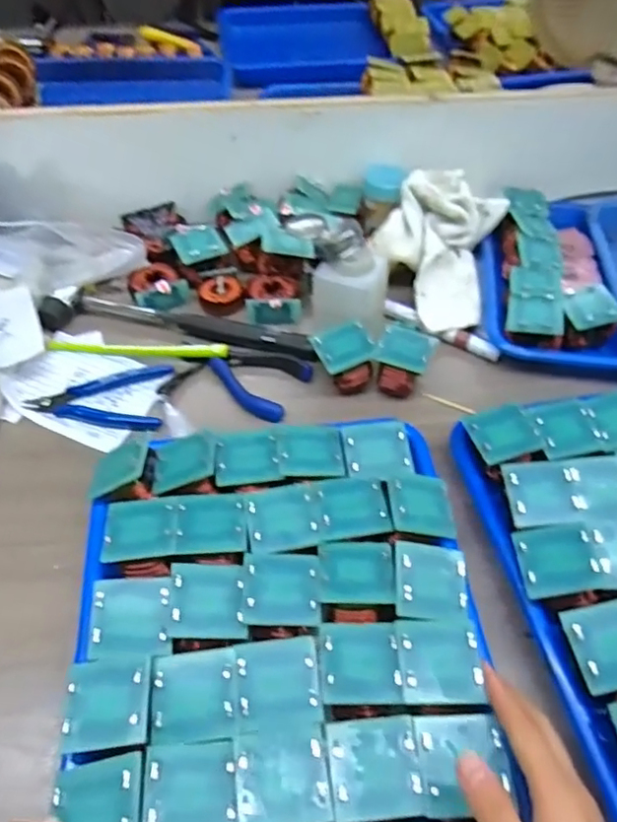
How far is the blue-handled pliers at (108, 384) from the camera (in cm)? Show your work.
Edges: (25, 404), (174, 370)
Actual size parallel to the image plane ≈ 13.2 cm
Apparent size = √((174 - 25)² + (404 - 370)²) = 153 px
Focal length ≈ 610 px
Depth = focal length · actual size / apparent size = 610 · 13.2 / 153 = 52.6 cm
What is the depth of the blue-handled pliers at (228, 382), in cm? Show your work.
Edges: (162, 386), (283, 420)
Actual size parallel to the image plane ≈ 11.0 cm
Apparent size = √((283 - 162)² + (420 - 386)²) = 126 px
Depth = focal length · actual size / apparent size = 610 · 11.0 / 126 = 53.3 cm
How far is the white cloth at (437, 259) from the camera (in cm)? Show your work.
Edges: (433, 169), (434, 333)
Actual size parallel to the image plane ≈ 16.2 cm
Apparent size = √((434 - 433)² + (333 - 169)²) = 164 px
Depth = focal length · actual size / apparent size = 610 · 16.2 / 164 = 60.3 cm
